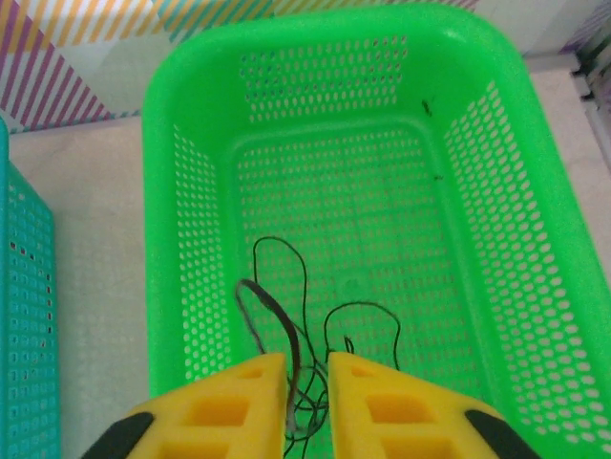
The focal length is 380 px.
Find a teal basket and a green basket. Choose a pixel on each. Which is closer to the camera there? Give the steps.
Teal basket: at (29, 306), depth: about 25.8 cm
Green basket: at (378, 138), depth: about 34.5 cm
Comparison: 25.8 < 34.5
Answer: teal basket
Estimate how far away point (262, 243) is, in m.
0.320
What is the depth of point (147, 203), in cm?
23.2
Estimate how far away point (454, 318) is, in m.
0.300
